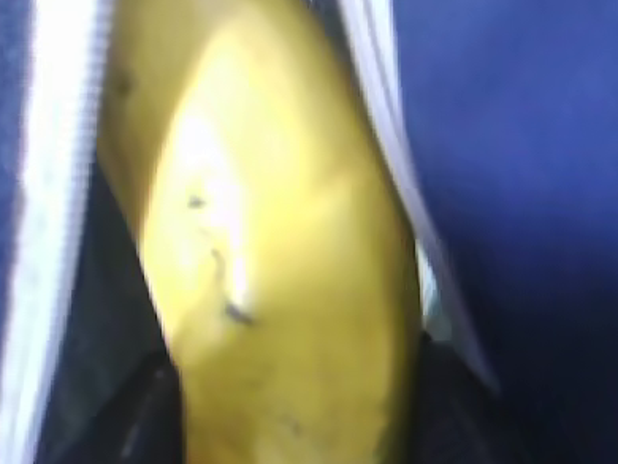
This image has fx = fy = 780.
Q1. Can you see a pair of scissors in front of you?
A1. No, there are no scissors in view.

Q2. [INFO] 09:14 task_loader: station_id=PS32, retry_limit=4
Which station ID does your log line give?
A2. PS32

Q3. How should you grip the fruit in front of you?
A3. Gently, to avoid bruising it.

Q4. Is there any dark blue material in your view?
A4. Yes, there is.

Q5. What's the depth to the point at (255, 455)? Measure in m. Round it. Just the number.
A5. 0.10

